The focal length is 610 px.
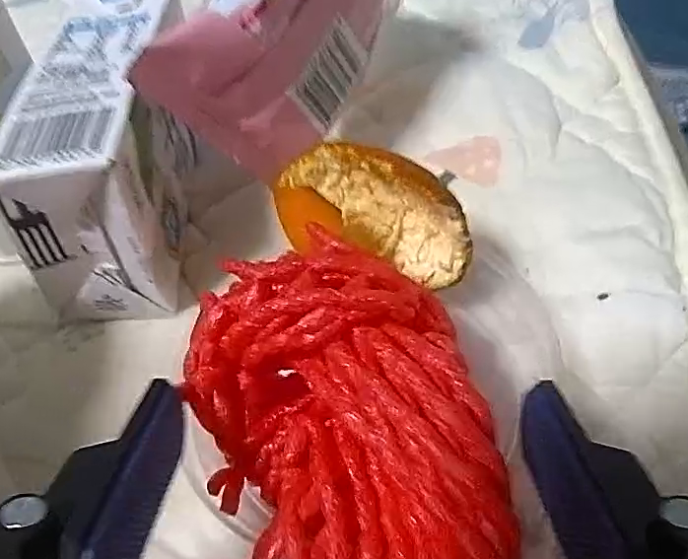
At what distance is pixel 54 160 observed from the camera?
13.3cm

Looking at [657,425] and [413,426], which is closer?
[413,426]

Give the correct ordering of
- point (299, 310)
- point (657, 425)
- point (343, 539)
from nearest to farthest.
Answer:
point (343, 539) → point (299, 310) → point (657, 425)

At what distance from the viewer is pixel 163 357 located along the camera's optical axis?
0.172m

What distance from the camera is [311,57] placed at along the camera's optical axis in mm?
164

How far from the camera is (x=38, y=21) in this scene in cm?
34.3

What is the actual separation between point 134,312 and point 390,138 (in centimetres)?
10.7

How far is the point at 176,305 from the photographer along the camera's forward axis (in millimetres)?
182

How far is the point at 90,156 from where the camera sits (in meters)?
0.133

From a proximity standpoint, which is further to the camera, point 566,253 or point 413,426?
point 566,253

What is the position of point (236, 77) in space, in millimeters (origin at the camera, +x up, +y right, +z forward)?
(53, -29, 152)

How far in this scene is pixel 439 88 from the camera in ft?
0.746

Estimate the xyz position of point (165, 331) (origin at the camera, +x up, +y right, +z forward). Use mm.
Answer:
(-16, -54, 178)

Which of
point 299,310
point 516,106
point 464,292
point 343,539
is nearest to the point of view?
point 343,539

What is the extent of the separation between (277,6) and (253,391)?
9.9 cm

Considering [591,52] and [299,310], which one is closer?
[299,310]

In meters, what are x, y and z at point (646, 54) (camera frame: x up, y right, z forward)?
(0.304, 0.419, 0.726)

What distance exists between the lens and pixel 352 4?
6.72 inches

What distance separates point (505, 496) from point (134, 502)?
2.36 inches

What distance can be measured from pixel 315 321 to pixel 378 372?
1.5 cm

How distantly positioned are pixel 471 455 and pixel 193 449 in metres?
0.084

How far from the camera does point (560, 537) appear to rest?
90 mm

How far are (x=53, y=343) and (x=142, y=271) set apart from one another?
4.6cm
